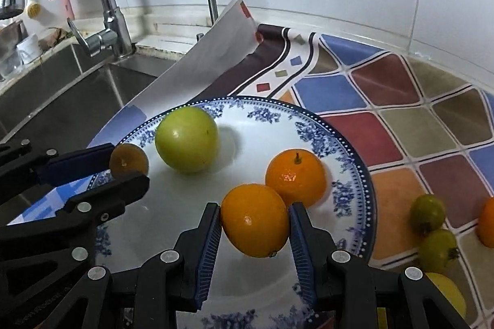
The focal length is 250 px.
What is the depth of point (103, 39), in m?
0.39
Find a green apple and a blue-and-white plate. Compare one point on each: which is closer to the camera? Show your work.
Green apple: at (186, 140), depth: about 16.8 cm
Blue-and-white plate: at (254, 312), depth: about 11.3 cm
Comparison: 11.3 < 16.8
Answer: blue-and-white plate
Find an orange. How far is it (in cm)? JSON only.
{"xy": [254, 213], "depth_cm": 10.4}
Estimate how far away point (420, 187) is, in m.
0.17
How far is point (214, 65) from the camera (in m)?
0.29
